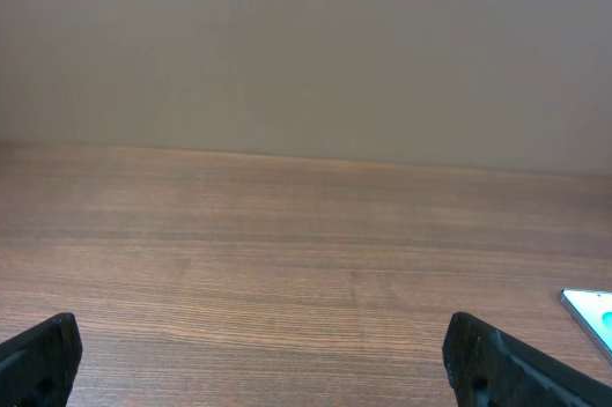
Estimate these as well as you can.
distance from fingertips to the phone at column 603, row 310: 40.1 centimetres.
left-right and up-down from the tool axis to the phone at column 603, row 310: 31.0 centimetres to the right, 16.9 centimetres down.
